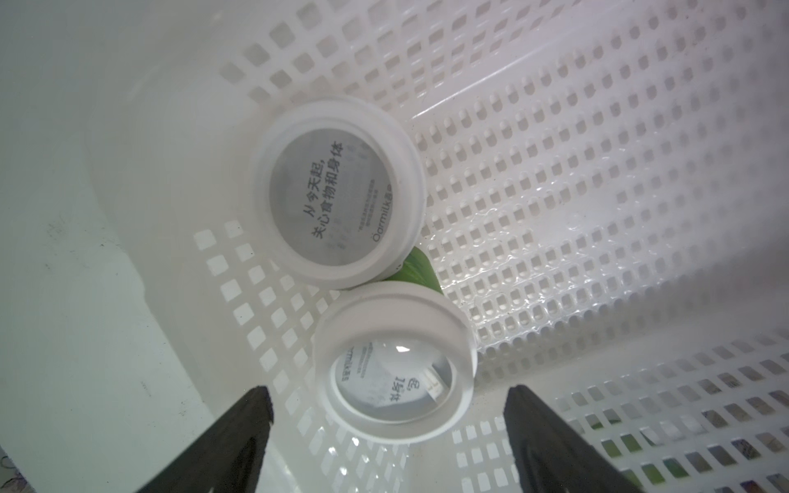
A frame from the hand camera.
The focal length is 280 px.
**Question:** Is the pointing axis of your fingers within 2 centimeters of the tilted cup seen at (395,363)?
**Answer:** yes

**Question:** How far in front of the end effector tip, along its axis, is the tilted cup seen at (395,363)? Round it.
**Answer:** 2 centimeters in the pointing direction.

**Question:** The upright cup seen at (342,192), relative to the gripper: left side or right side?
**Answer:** Going by the photo, left.

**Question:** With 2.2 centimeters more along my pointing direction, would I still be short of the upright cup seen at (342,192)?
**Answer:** yes

